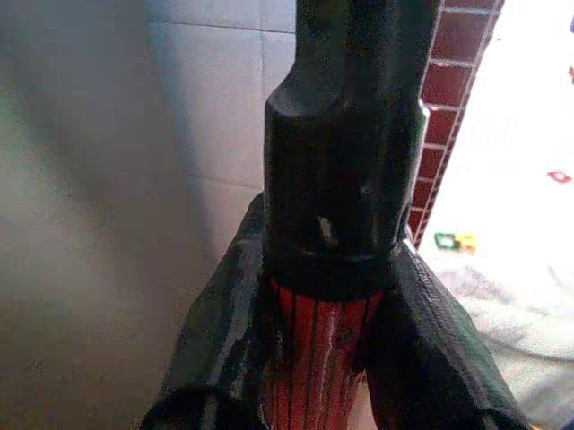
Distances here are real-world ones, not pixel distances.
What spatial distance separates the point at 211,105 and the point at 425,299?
492 mm

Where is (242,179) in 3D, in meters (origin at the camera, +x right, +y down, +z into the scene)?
(-0.074, -0.053, 0.580)

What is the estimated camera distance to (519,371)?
33.43 inches

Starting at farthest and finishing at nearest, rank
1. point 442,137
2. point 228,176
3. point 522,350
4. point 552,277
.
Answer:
point 552,277 → point 522,350 → point 228,176 → point 442,137

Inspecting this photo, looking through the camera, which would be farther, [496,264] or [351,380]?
[496,264]

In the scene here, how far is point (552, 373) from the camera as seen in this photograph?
33.36 inches

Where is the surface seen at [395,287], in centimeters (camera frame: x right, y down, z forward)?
(1.9, 1.3, 6.6)

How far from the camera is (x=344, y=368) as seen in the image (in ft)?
0.239

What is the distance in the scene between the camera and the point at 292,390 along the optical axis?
77mm

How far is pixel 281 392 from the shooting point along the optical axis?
0.077m

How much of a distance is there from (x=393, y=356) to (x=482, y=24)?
1.282ft

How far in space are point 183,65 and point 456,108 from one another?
0.343 m

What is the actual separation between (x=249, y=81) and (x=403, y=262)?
0.440m

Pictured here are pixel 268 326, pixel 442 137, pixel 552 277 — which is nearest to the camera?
pixel 268 326

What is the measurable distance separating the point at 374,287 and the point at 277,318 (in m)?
0.018

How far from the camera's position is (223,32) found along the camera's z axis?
437 mm

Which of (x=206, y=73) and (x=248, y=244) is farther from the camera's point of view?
(x=206, y=73)

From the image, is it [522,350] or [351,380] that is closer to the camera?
[351,380]

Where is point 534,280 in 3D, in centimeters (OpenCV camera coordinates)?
(71.0, 19.8, 105.4)

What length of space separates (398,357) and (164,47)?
20.02 inches

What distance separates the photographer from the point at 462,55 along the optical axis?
371 millimetres

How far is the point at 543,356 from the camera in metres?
0.877

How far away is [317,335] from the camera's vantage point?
0.067 meters
